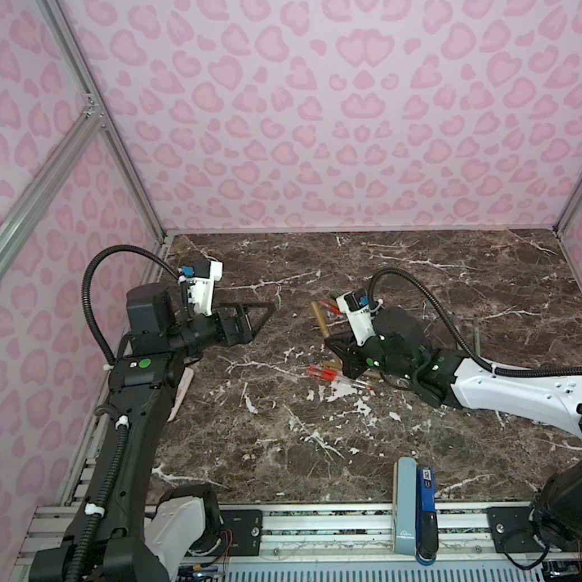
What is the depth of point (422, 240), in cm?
121.2
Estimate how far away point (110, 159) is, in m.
1.035
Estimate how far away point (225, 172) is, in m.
1.118
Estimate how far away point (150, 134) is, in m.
1.027
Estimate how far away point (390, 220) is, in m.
1.249
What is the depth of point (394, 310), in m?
0.663
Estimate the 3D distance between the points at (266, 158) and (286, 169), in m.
0.060
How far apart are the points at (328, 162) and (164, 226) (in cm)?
54.3
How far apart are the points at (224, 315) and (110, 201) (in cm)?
58.3
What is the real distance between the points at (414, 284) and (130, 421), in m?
0.396
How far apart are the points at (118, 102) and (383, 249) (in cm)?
74.5
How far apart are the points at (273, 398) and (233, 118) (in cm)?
65.2
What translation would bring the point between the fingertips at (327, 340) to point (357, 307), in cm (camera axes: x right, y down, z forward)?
5.4, -7.5, -10.5
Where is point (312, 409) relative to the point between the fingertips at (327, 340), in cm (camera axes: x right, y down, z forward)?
-3.3, 16.2, 8.1
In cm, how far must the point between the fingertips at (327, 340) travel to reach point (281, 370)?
19.9
